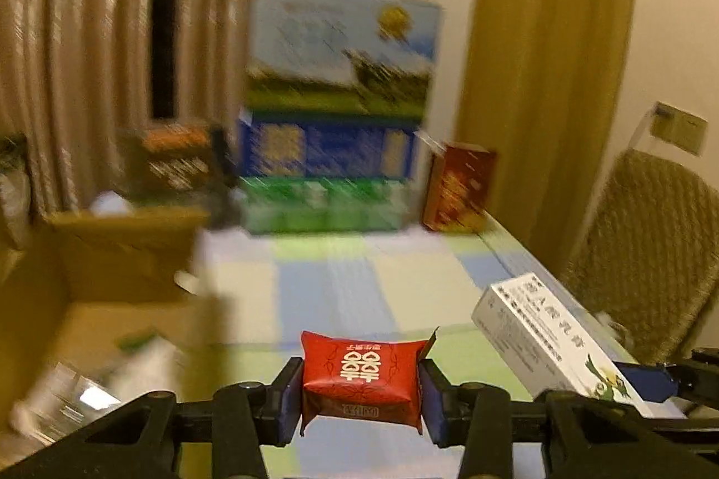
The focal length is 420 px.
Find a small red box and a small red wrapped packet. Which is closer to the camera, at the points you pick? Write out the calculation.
Small red box: at (459, 188), depth ~ 67.2 cm
Small red wrapped packet: at (362, 383), depth ~ 13.5 cm
Compare the depths: 13.5 < 67.2
Answer: small red wrapped packet
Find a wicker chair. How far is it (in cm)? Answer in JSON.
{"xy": [648, 247], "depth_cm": 82.1}
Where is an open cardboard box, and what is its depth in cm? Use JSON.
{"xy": [65, 313], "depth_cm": 42.8}
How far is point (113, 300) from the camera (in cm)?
45.8
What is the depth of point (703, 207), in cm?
67.1
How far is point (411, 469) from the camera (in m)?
0.335
